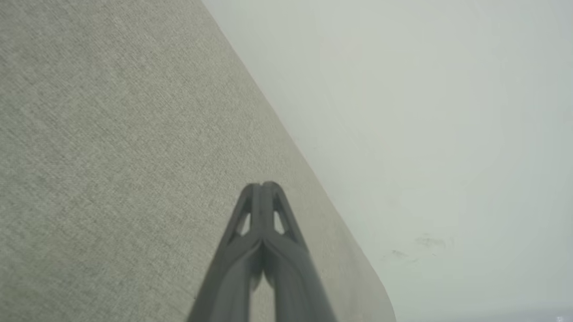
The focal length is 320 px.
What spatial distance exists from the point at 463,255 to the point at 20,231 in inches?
40.22

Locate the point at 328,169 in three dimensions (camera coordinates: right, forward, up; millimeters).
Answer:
(98, 764, -20)

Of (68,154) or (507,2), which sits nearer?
(68,154)

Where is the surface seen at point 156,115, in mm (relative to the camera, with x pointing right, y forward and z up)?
(-94, 227, 33)

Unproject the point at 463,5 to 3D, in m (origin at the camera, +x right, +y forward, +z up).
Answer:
(0.290, 0.532, 0.257)

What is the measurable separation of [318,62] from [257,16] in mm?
136

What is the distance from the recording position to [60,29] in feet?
0.60

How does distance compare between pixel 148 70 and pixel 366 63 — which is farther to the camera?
pixel 366 63

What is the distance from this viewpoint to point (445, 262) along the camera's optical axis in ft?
3.07

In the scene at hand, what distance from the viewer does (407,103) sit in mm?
644

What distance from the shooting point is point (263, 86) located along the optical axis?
0.65 m

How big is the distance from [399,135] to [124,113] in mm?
598

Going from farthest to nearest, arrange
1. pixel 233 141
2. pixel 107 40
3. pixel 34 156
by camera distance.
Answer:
pixel 233 141 → pixel 107 40 → pixel 34 156

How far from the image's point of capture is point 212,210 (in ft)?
0.81

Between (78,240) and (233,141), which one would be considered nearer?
(78,240)

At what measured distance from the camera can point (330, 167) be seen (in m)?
0.76

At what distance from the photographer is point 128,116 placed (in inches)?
8.06

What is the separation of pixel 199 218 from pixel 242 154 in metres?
0.10

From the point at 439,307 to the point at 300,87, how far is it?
922 millimetres

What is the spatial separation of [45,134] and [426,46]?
590 millimetres

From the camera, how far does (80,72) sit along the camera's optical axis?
0.605 feet

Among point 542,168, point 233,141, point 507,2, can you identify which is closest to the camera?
point 233,141

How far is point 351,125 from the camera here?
27.04 inches
